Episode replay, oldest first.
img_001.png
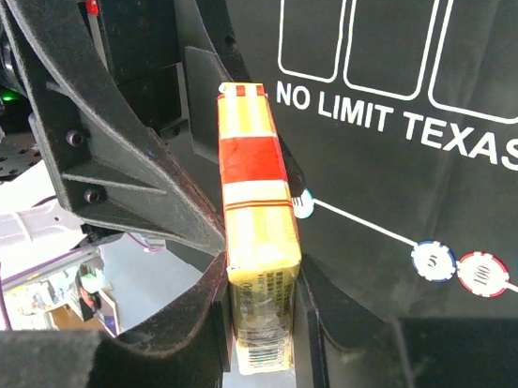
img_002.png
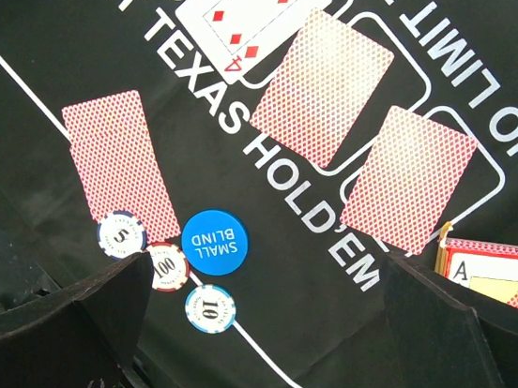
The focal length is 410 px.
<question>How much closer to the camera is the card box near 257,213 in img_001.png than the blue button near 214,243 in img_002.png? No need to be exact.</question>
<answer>18 cm</answer>
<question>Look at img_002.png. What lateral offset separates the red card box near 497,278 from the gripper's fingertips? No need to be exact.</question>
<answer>right: 15 cm</answer>
